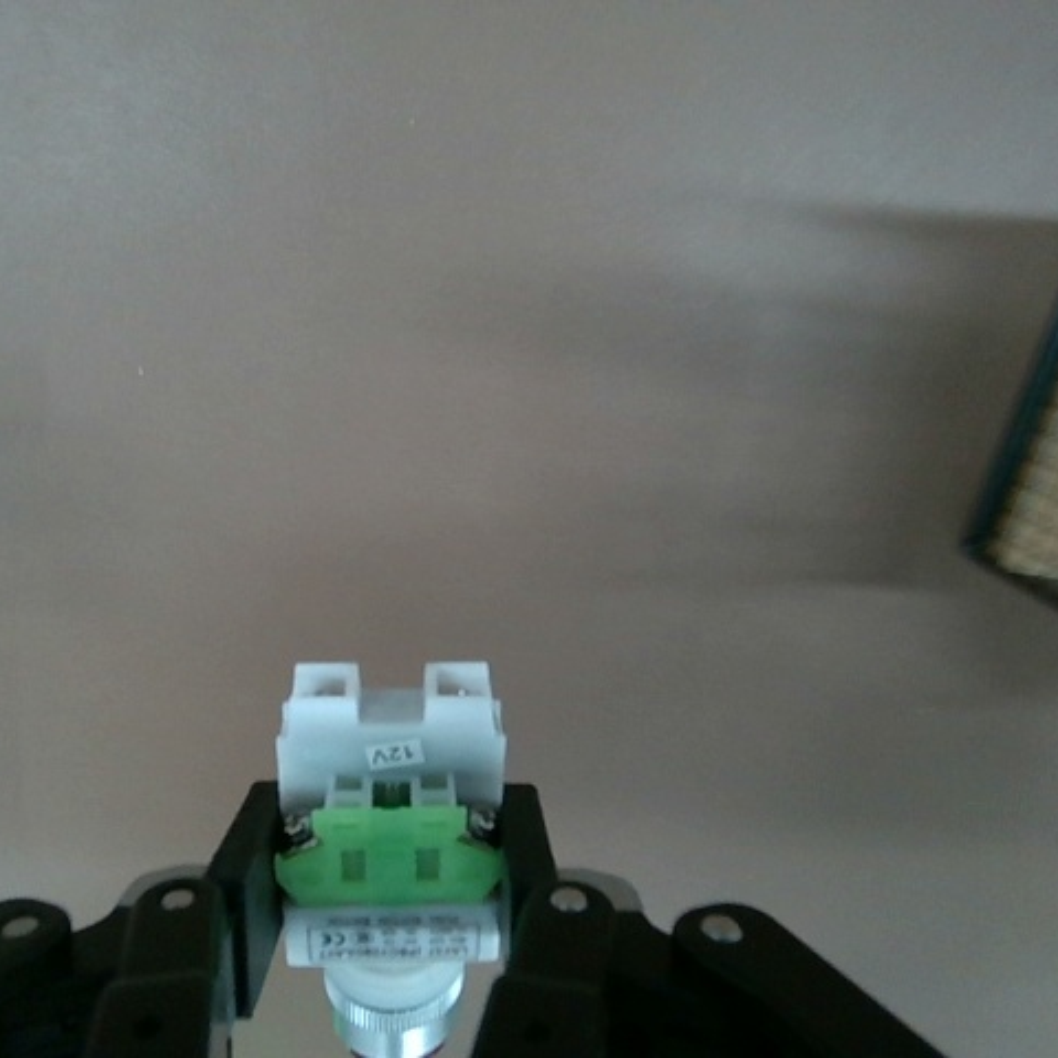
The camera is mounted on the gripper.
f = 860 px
depth to the green block at (386, 858):
135 mm
the green block at (386, 858) estimated length:
35 mm
